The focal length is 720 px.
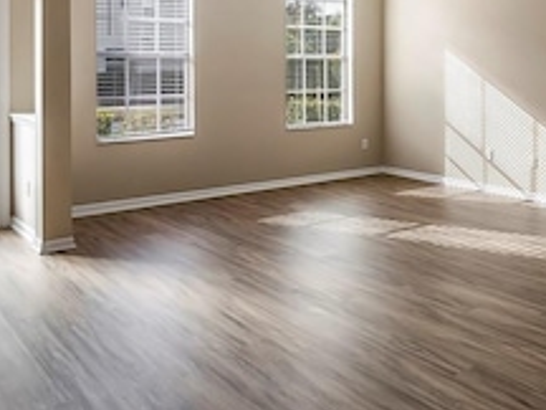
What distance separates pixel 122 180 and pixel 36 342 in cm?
320

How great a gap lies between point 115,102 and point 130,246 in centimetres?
179

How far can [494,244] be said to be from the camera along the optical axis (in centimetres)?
513

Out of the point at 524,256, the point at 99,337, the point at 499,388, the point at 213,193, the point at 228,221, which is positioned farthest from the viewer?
the point at 213,193

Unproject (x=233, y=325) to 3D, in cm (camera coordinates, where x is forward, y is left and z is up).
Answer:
(383, 16, -58)

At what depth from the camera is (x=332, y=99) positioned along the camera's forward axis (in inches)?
319

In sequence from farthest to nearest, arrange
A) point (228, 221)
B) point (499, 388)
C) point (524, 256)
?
point (228, 221)
point (524, 256)
point (499, 388)

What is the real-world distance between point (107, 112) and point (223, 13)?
1.44 meters

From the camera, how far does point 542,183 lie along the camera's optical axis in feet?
21.4

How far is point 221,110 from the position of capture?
7265mm

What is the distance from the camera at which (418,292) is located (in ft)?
13.6

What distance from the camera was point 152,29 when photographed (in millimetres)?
6858

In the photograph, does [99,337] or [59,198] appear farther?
[59,198]

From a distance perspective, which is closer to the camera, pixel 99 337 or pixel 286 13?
pixel 99 337

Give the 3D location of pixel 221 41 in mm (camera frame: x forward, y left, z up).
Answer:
(7157, 475, 1613)

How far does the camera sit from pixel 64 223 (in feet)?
18.2

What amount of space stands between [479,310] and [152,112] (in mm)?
4114

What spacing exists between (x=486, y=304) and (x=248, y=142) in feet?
13.3

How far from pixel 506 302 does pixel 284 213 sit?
282 centimetres

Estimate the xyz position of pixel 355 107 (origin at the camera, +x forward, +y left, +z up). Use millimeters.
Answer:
(8198, -963, 1123)

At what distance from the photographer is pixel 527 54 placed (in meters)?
6.46

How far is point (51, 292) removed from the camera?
4562 millimetres

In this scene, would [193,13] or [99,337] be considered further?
[193,13]
